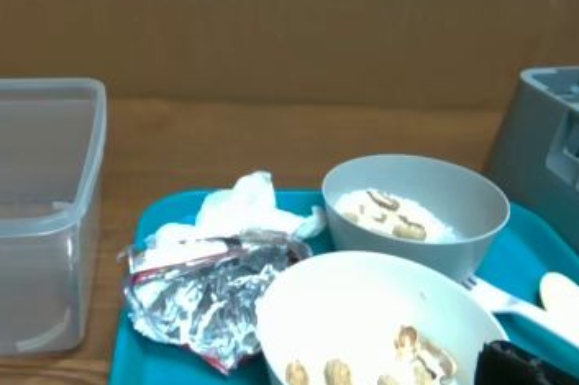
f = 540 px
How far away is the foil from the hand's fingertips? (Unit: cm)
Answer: 21.3 centimetres
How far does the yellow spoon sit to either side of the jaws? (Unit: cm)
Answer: 21.3 centimetres to the right
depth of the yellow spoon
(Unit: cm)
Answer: 32.4 centimetres
